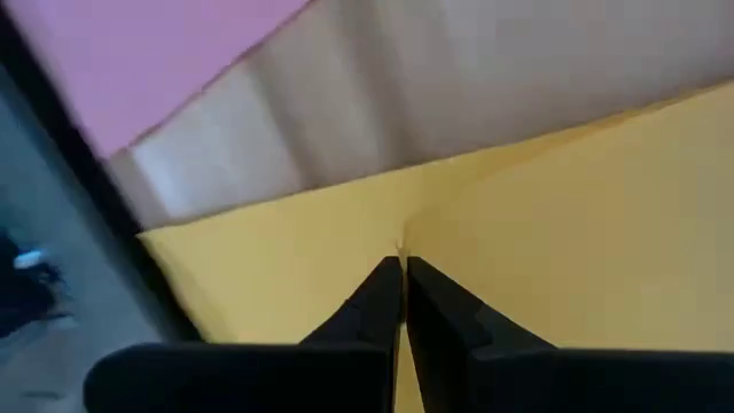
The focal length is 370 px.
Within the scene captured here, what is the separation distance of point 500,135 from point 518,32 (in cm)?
3.3

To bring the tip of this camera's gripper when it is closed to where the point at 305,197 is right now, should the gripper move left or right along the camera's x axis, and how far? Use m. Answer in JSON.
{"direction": "left", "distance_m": 0.040}

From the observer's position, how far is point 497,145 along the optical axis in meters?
0.133

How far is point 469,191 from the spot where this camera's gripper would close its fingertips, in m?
0.045

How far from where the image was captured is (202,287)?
23.6cm

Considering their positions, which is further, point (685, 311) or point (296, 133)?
point (296, 133)

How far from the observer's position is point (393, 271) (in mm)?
91

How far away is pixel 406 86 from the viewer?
137mm

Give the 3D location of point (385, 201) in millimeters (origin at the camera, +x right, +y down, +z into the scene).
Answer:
(7, -4, 156)

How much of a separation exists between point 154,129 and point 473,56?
0.169m

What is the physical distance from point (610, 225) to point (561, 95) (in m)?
0.046

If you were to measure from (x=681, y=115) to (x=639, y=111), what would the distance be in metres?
0.010

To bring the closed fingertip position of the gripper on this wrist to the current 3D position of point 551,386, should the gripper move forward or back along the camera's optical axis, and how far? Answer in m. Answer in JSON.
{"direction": "back", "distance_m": 0.072}

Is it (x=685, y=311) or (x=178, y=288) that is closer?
(x=685, y=311)

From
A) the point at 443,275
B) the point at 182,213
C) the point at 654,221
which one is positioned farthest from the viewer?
the point at 182,213

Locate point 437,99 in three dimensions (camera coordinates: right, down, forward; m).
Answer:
(0.024, -0.040, 0.135)

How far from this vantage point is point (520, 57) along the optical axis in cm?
11.9

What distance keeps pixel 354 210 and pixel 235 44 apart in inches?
3.47

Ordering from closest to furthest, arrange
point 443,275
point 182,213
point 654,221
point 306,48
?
point 443,275, point 654,221, point 306,48, point 182,213

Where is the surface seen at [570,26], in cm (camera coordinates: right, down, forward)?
(6.1, -5.6, 11.1)

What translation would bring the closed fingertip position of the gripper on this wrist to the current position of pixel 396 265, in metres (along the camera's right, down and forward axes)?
(-0.003, -0.005, -0.014)

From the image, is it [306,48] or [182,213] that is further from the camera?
[182,213]

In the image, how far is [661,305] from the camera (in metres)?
0.128

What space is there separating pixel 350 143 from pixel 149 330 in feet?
0.681

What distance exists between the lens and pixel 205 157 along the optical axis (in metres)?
0.192

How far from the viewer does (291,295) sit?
0.666 feet

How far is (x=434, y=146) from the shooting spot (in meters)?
0.142
